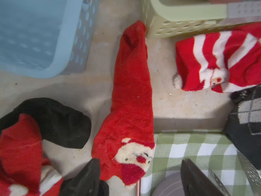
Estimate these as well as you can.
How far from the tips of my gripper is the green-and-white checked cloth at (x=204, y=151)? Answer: 5.5 inches
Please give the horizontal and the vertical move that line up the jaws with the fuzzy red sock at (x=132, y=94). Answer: left 0.2 inches, then up 0.7 inches
